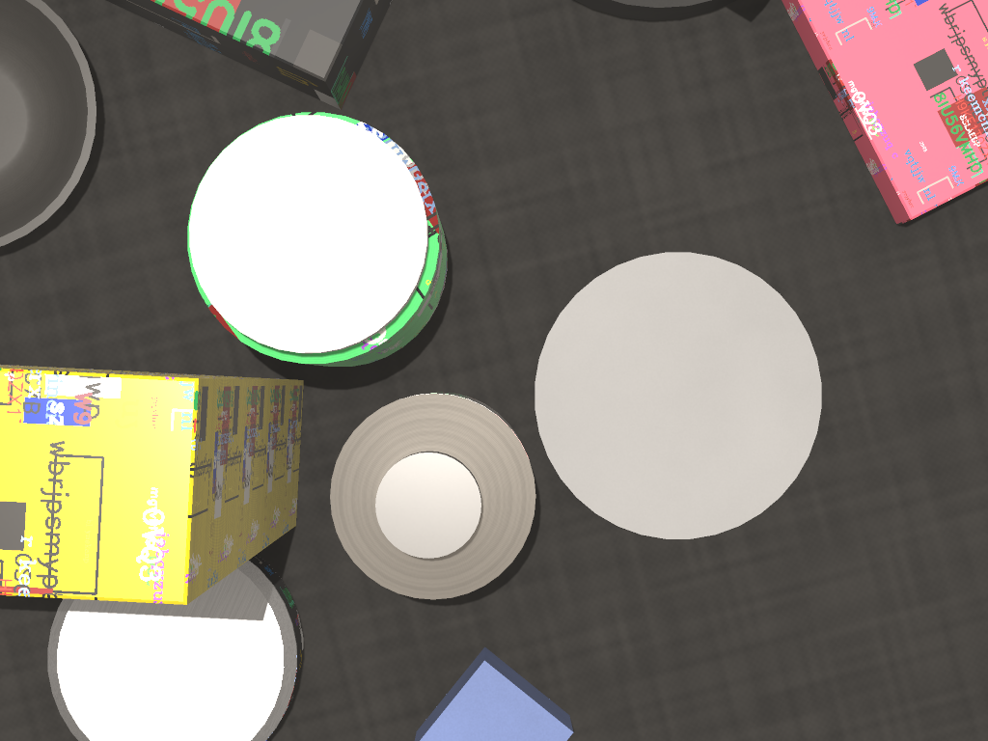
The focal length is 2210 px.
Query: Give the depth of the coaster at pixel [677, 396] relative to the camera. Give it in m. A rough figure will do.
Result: 0.78 m.
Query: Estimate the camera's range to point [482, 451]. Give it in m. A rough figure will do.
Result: 0.66 m.
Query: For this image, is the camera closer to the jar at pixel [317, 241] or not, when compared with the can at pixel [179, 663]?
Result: Yes.
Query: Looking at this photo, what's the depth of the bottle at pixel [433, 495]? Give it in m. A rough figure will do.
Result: 0.63 m.
